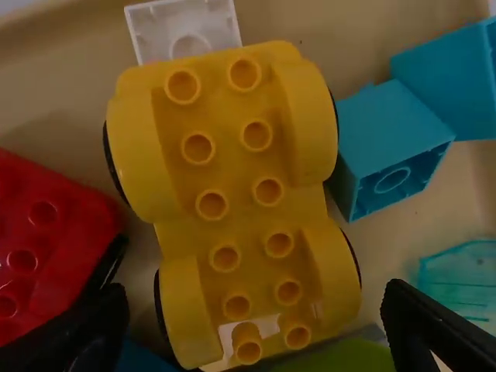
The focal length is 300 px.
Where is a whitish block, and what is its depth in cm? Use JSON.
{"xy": [182, 30], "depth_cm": 9.2}
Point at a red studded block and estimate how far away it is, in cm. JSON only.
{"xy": [46, 240], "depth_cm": 9.0}
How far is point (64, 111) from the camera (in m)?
0.102
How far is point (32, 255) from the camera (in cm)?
8.8
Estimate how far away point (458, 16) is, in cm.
11.0
